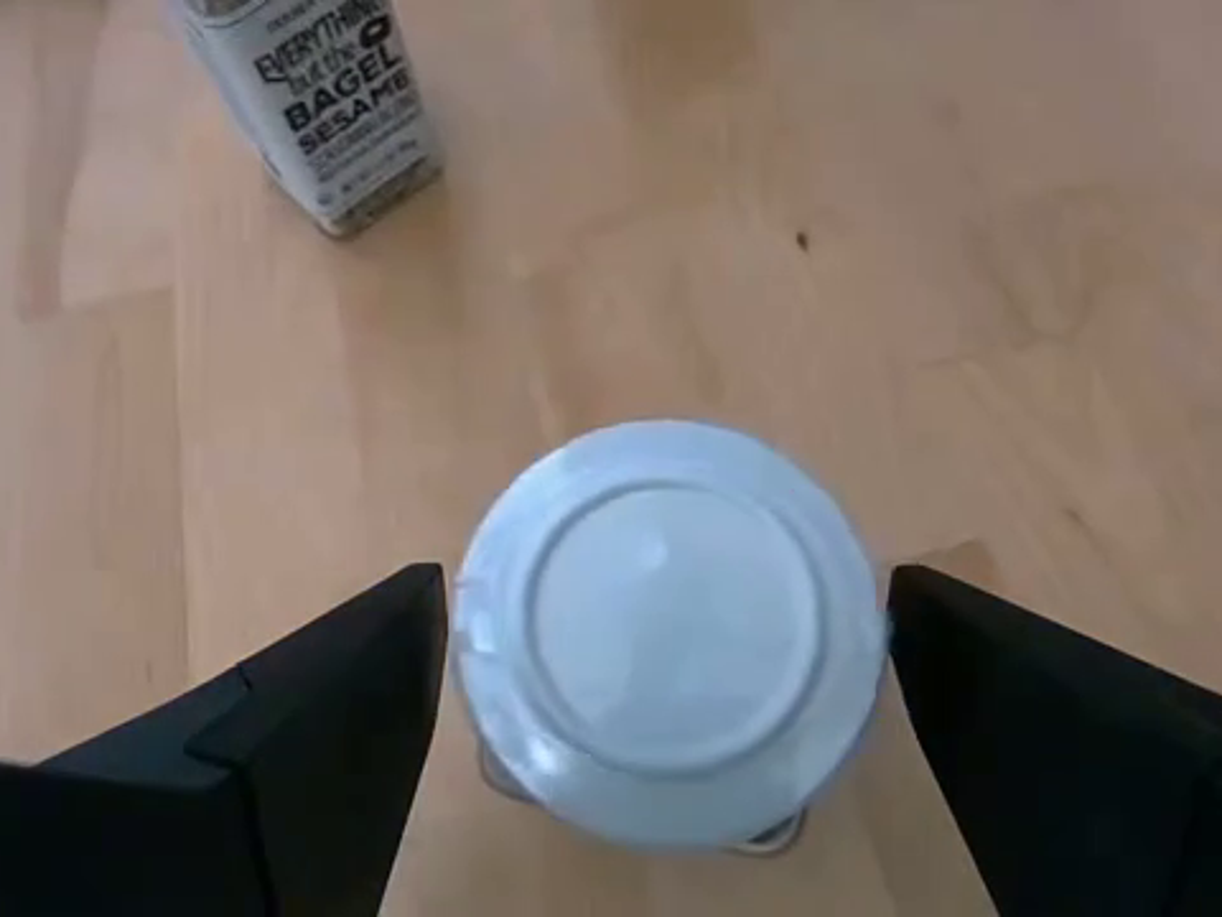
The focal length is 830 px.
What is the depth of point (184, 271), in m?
0.237
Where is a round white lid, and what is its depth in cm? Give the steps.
Pixel: (673, 622)
Edge pixels: (515, 482), (817, 785)
Span in the image = √((817 - 515)² + (785 - 482)²) = 428 px
Physical span ≈ 4.4 cm
Distance from the camera = focal length × physical span / span in the image = 830 × 4.4 / 428 = 8.5 cm
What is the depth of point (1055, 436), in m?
0.200
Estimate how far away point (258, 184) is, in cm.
24.8
